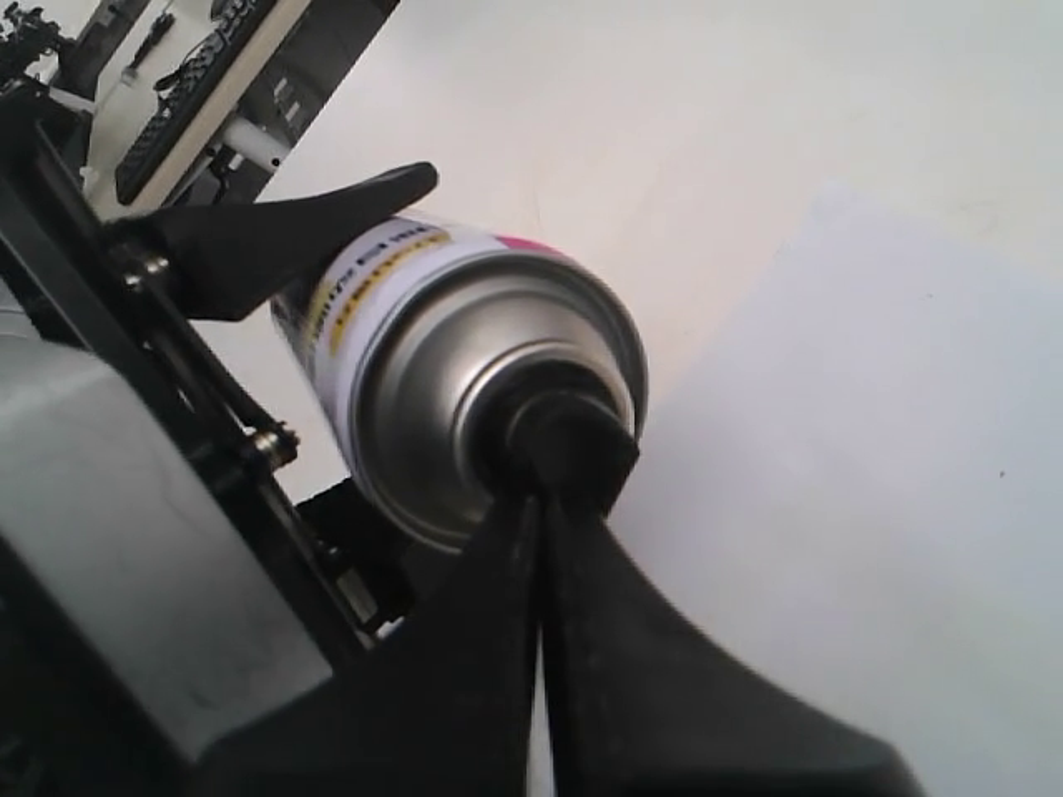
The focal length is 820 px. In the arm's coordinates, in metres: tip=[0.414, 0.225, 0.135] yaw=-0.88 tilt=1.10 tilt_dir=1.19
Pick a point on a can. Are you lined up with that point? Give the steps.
Can: pixel (429, 314)
Where the gripper would land, going straight down: (939, 723)
Gap right in the image ≈ -0.016 m
Gap up in the image ≈ 0.052 m
Image right, in the arm's axes = (cos(yaw), sin(yaw)) = (cos(-0.88), sin(-0.88)) = (0.637, -0.771)
Image up, in the arm's axes = (-sin(yaw), cos(yaw)) = (0.771, 0.637)
Move = gap right * image right + gap up * image up = -0.016 * (0.637, -0.771) + 0.052 * (0.771, 0.637) = (0.030, 0.045) m
Goal = tip + move = (0.414, 0.225) + (0.030, 0.045) = (0.444, 0.270) m
Length of the move = sqrt(0.030^2 + 0.045^2) = 0.054 m
Lined up (within 0.02 m)? 0.054 >= 0.02, so no
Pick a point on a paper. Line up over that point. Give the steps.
Paper: pixel (842, 497)
Where the gripper would land, going straight down: (939, 723)
Gap right in the image ≈ -0.014 m
Gap up in the image ≈ 0.070 m
Image right, in the arm's axes = (cos(yaw), sin(yaw)) = (cos(-0.88), sin(-0.88)) = (0.637, -0.771)
Image up, in the arm's axes = (-sin(yaw), cos(yaw)) = (0.771, 0.637)
Move = gap right * image right + gap up * image up = -0.014 * (0.637, -0.771) + 0.070 * (0.771, 0.637) = (0.045, 0.055) m
Goal = tip + move = (0.414, 0.225) + (0.045, 0.055) = (0.459, 0.280) m
Length of the move = sqrt(0.045^2 + 0.055^2) = 0.071 m
Lined up before moving (within 0.02 m)? 0.071 >= 0.02, so no
